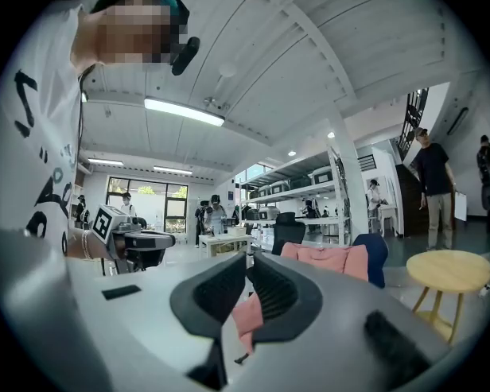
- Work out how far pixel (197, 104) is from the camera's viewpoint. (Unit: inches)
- I'd estimate 64.5 inches.
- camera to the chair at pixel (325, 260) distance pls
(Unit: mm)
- Depth: 688 millimeters.
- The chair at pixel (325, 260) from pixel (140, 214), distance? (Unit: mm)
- 5796 millimeters
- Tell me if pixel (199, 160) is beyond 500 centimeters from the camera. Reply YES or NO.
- NO
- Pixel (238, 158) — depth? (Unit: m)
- About 3.719 meters from the camera.
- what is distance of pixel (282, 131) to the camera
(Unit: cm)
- Roughly 239.7 centimeters.
